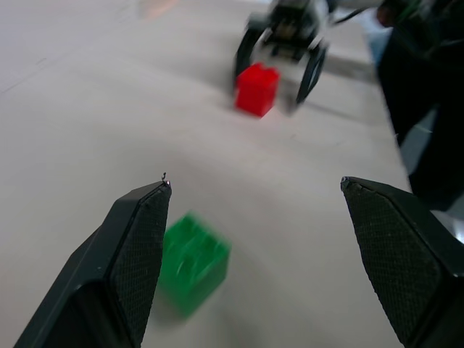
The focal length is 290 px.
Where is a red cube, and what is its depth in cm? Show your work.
Pixel: (257, 83)
Endpoints: (250, 112), (262, 64)
Apparent size = sqrt((262 - 250)^2 + (112 - 64)^2) = 49 px
Physical size ≈ 4.9 cm
Distance = focal length * physical size / apparent size = 290 * 4.9 / 49 = 29.0 cm
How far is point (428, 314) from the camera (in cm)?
6.0
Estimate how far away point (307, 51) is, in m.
0.32
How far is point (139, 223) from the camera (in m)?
0.07
